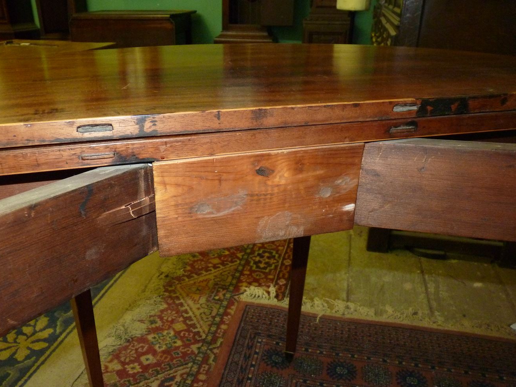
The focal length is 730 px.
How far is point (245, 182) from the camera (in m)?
1.092
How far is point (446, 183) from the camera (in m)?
1.148
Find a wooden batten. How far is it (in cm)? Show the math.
Location: (255, 196)
Endpoints: (156, 212), (357, 181)
Size in pixels = √((357 − 156)² + (212 − 181)²) = 203 px
Actual size ≈ 30.8 cm
Depth = focal length × actual size ÷ size in pixels = 730 × 30.8 ÷ 203 = 110.8 cm
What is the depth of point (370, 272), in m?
2.490
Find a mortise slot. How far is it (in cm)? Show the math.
Location: (94, 128)
Endpoints: (76, 129), (113, 127)
Size in pixels = √((113 − 76)² + (129 − 127)²) = 37 px
Actual size ≈ 5.1 cm
Depth = focal length × actual size ÷ size in pixels = 730 × 5.1 ÷ 37 = 100.6 cm
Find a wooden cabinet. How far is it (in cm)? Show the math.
Location: (132, 27)
Endpoints: (70, 27), (190, 27)
Size in pixels = 190 − 70 = 120 px
Actual size ≈ 64.2 cm
Depth = focal length × actual size ÷ size in pixels = 730 × 64.2 ÷ 120 = 390.6 cm
